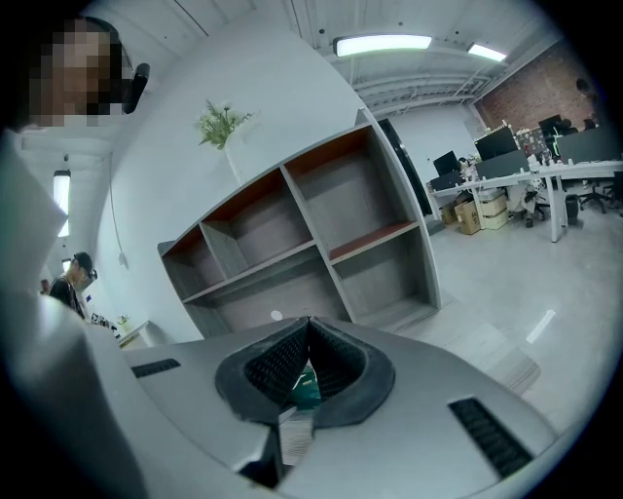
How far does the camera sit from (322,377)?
8.7 centimetres

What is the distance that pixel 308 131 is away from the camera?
1.398ft

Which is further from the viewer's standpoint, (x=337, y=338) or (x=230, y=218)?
(x=230, y=218)

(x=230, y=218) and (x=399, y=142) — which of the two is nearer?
(x=230, y=218)

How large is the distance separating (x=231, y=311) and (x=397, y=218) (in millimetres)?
774

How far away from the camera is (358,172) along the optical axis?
0.433 metres

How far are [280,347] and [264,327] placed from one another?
0.023 metres

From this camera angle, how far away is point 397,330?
1.216 ft

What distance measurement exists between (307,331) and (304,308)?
0.482 meters

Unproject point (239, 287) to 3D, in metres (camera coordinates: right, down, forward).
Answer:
(-0.302, 0.170, 0.563)

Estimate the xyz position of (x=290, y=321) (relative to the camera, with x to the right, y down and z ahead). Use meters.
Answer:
(-0.016, 0.054, 0.099)

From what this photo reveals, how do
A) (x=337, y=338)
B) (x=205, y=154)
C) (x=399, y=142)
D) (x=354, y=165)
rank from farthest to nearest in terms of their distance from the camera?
1. (x=399, y=142)
2. (x=205, y=154)
3. (x=354, y=165)
4. (x=337, y=338)

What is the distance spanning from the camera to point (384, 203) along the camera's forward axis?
1.442 feet

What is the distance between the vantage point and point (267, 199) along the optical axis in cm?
49.1

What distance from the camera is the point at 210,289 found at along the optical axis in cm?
42.6

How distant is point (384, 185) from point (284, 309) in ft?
1.875

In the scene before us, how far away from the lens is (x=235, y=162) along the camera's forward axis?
1.206 feet

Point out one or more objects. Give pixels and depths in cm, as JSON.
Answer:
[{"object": "shelf", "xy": [293, 233], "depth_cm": 49.8}]
